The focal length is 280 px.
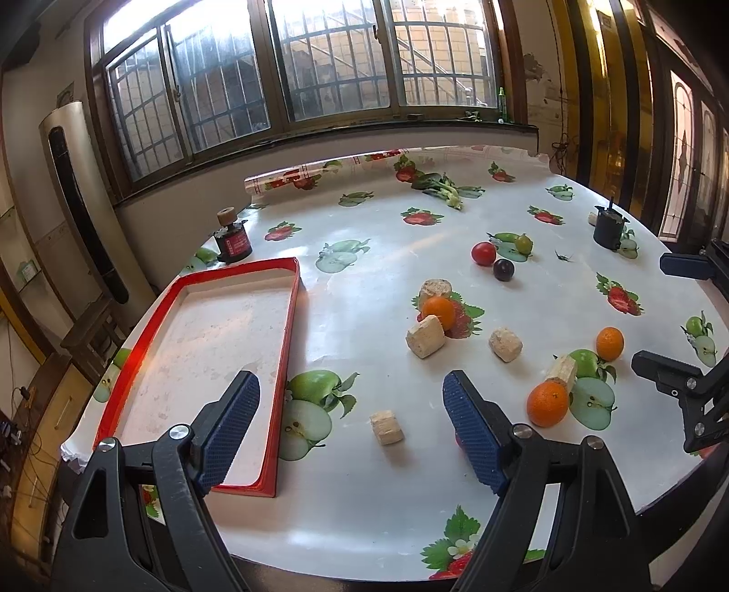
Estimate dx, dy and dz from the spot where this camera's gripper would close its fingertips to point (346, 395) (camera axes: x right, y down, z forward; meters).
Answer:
(-0.002, 0.048, 0.101)

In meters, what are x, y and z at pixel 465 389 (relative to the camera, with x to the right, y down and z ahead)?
(0.043, 0.034, 0.095)

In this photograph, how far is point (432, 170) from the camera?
0.666 metres

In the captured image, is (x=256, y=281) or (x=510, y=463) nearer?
(x=510, y=463)

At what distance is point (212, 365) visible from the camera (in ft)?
0.899

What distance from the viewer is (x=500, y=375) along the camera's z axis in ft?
0.713

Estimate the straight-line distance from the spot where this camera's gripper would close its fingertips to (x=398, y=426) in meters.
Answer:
0.083

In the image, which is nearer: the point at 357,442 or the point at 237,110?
the point at 357,442

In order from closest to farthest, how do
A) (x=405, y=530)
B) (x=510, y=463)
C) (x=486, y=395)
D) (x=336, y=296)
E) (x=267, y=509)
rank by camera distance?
(x=510, y=463), (x=405, y=530), (x=267, y=509), (x=486, y=395), (x=336, y=296)

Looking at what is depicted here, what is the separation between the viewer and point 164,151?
1469mm

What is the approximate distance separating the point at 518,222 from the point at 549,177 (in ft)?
1.224

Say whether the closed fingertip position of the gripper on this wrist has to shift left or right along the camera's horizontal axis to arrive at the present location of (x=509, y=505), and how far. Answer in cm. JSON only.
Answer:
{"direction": "right", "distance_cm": 3.7}

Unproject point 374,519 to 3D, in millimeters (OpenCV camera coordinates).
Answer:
(16, 148, 145)

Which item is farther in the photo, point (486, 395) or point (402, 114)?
point (402, 114)

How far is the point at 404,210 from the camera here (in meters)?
0.522

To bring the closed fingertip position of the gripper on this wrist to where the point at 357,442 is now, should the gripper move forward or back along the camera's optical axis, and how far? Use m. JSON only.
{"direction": "forward", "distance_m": 0.065}

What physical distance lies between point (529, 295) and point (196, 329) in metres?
0.420

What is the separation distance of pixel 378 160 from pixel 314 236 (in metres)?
0.325

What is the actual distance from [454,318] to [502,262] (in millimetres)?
120

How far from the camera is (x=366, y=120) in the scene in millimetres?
1279

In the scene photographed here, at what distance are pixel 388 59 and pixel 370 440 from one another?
1583 millimetres

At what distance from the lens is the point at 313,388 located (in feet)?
0.793

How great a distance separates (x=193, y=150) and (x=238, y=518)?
1.921 m

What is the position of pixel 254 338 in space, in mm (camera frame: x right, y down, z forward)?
(-107, 44, 301)

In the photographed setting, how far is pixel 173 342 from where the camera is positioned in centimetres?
31.2

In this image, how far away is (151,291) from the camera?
5.673 feet

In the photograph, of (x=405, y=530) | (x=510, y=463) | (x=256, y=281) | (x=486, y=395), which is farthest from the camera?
(x=256, y=281)
